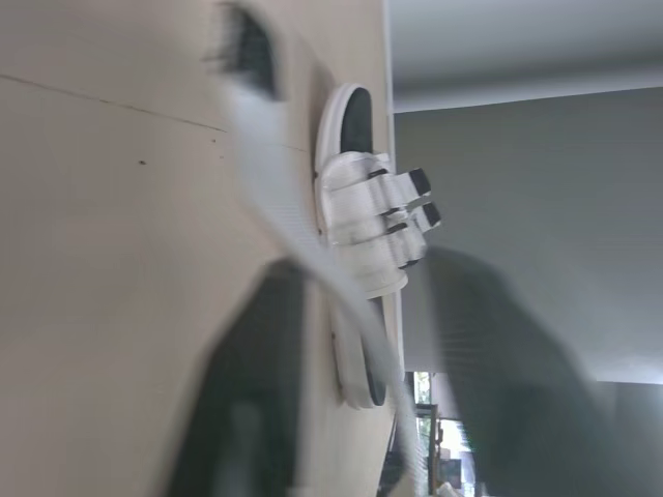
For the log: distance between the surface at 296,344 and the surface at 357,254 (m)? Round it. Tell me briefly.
Straight line: 0.24 metres.
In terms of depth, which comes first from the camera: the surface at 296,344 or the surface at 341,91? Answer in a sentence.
The surface at 296,344 is in front.
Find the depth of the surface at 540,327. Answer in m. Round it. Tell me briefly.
Approximately 0.07 metres.
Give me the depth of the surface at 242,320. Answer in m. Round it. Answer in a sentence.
It's 0.07 metres away.
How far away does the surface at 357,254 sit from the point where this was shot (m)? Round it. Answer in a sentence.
Its depth is about 0.31 metres.
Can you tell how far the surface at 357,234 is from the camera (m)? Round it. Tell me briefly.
0.31 metres, roughly.
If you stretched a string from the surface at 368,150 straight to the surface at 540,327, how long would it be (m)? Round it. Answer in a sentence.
It's about 0.28 metres.
